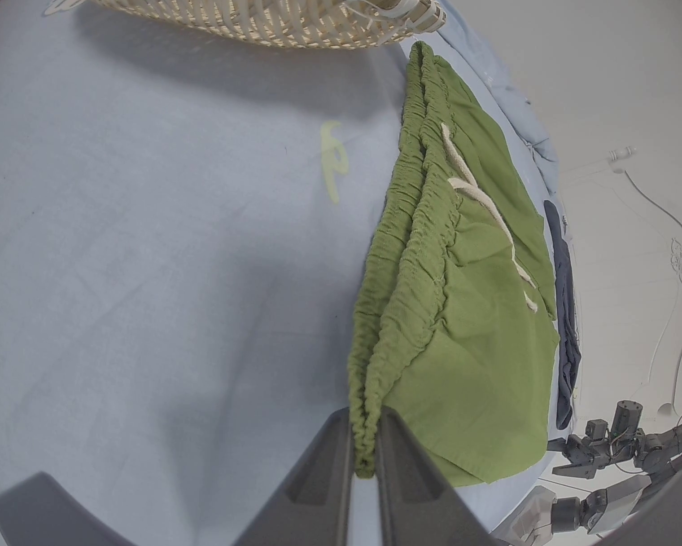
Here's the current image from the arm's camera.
How far from the camera would you say the spot at (267, 212) is?
Options: 9.4 centimetres | 4.1 centimetres | 6.2 centimetres
Answer: 9.4 centimetres
Quick one: depth of the spot at (176, 321)?
Options: 6.8 centimetres | 4.7 centimetres
Answer: 6.8 centimetres
The spot at (159, 297) is how far from the camera?
Options: 6.6 centimetres | 12.2 centimetres
Answer: 6.6 centimetres
